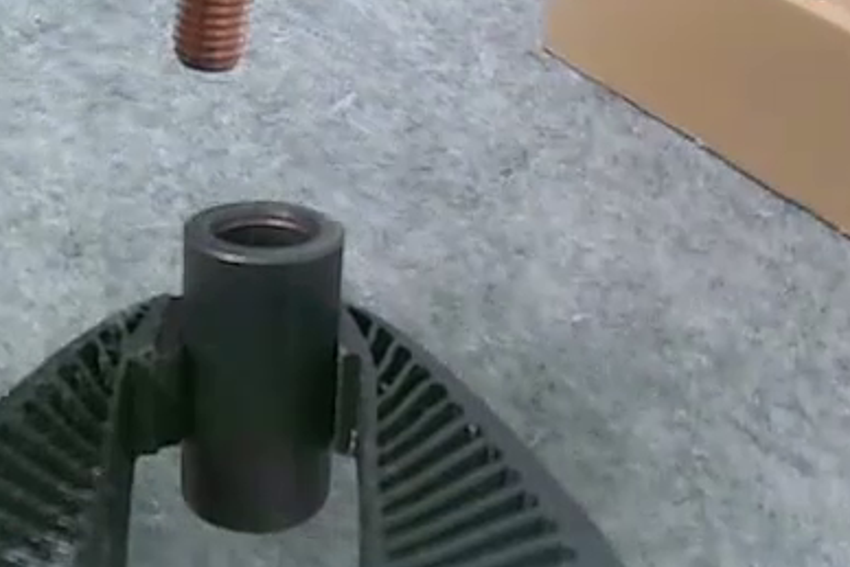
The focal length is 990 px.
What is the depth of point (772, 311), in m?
0.29
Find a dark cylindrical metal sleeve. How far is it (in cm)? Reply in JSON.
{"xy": [261, 261], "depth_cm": 11.6}
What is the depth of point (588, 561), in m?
0.09
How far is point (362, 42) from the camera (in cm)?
35.7
